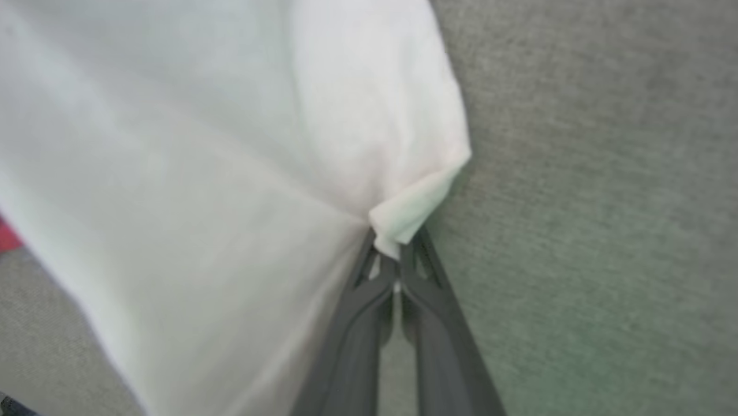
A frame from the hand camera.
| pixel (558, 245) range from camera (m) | 0.087 |
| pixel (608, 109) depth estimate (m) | 0.079 |
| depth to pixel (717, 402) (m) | 0.086 |
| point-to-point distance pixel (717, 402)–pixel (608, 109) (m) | 0.077 |
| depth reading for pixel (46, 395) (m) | 0.146 |
